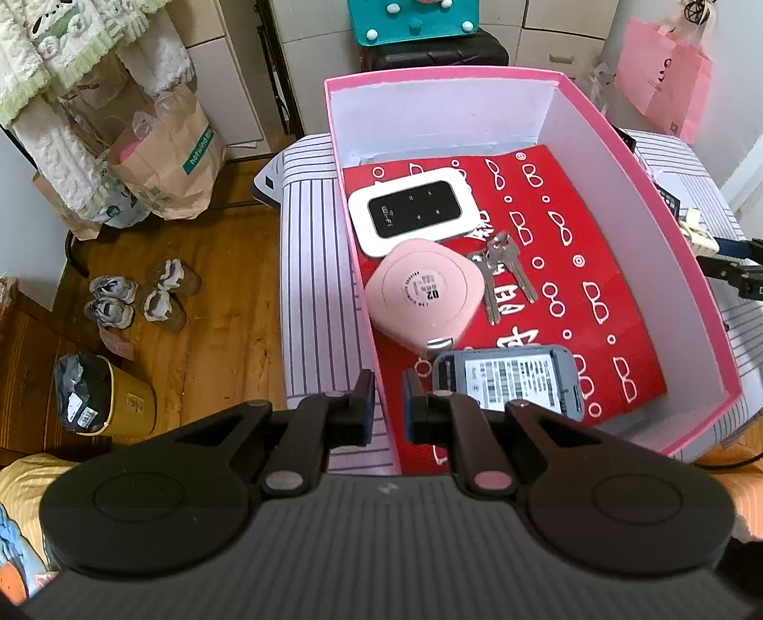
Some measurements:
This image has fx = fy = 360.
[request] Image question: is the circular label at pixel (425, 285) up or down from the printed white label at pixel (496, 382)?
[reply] up
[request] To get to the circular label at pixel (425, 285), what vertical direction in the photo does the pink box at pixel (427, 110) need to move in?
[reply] down
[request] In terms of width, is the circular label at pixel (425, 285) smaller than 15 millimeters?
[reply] No.
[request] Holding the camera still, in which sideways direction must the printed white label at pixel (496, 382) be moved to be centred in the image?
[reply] left
